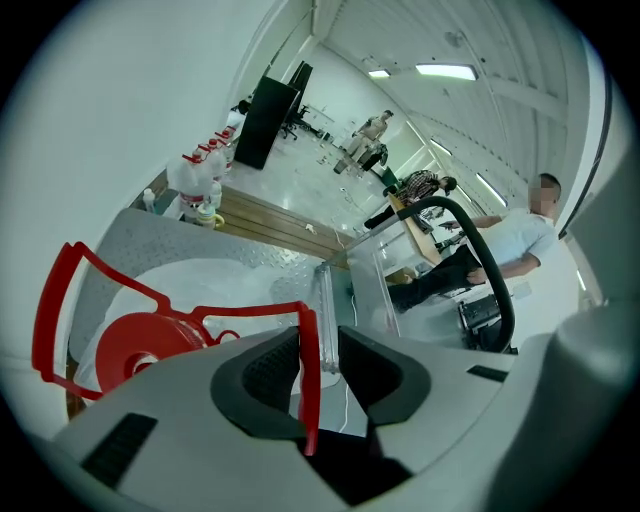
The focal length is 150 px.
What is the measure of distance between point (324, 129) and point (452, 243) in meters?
4.88

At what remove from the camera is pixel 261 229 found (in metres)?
1.15

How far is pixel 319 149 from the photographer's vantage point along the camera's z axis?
353.0cm

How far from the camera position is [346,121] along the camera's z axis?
12.717 ft

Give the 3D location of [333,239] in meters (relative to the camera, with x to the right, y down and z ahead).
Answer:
(0.170, -0.172, 1.653)

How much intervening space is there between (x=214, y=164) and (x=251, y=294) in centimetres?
98.6

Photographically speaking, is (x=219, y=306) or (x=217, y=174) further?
(x=217, y=174)

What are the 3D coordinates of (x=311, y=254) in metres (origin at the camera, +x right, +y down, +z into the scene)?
(-0.058, -0.005, 1.323)

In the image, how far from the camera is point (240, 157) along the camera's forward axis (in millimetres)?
1567

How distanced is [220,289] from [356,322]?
0.87 metres

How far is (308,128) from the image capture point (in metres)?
4.02

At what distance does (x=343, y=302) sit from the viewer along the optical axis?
103.6 cm

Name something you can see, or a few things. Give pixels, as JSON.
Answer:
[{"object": "wide red cap", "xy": [148, 347]}]

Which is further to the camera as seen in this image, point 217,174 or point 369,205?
point 369,205

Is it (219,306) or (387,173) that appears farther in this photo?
(387,173)

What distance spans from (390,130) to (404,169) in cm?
169.5

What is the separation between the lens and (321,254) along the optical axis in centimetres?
139.9

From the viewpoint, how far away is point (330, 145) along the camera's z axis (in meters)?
4.41
